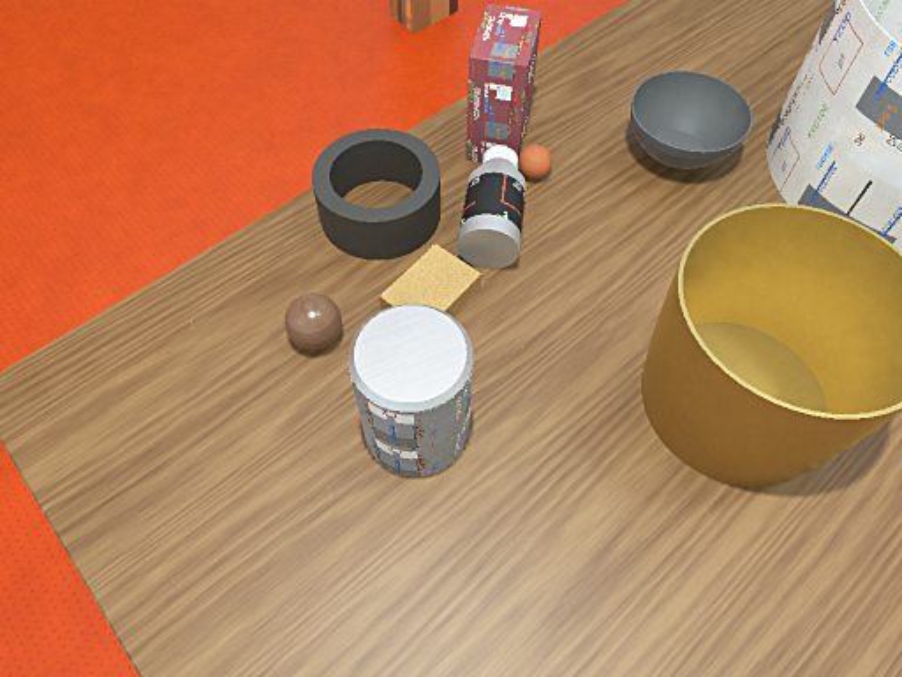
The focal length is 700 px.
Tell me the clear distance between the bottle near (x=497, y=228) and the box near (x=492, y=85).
0.016 metres
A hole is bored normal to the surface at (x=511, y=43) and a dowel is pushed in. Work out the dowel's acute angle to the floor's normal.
0 degrees
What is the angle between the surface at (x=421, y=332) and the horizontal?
0 degrees
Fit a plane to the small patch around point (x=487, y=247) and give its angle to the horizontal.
90 degrees
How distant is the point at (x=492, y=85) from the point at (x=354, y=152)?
0.127 metres
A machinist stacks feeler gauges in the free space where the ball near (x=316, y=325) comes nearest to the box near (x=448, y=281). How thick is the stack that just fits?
0.032 metres
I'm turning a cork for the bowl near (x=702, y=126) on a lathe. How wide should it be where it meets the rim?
0.102 metres
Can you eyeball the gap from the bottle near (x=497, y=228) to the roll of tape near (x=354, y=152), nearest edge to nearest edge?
0.021 metres
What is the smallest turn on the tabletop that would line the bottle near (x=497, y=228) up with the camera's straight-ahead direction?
7 degrees
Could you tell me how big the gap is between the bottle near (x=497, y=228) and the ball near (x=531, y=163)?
0.005 metres
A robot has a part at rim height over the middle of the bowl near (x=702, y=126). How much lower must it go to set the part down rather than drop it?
0.045 metres
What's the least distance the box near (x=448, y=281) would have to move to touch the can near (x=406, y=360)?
0.036 metres
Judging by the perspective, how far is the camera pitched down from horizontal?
58 degrees
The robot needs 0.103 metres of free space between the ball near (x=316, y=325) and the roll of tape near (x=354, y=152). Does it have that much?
no
